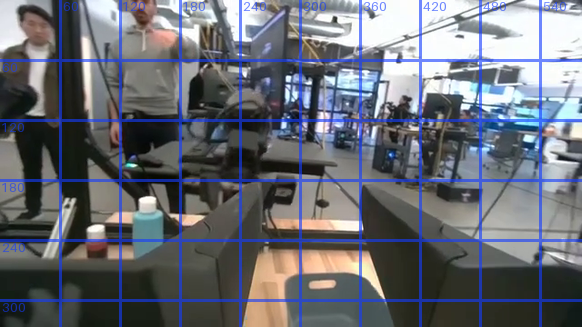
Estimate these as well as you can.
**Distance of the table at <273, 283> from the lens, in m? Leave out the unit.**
0.58

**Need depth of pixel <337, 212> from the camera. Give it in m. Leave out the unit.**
3.34

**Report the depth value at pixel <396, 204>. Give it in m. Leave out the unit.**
0.08

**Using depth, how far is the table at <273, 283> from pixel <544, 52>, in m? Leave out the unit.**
6.75

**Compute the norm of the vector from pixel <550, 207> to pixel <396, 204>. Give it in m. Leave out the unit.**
5.49

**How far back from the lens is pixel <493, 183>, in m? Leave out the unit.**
4.99

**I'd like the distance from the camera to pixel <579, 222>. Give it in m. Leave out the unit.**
3.58

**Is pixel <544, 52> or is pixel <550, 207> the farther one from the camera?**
pixel <544, 52>

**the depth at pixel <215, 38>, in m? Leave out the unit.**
5.15

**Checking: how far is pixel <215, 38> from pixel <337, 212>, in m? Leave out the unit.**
3.78

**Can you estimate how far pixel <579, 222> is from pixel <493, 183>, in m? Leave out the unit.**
1.47

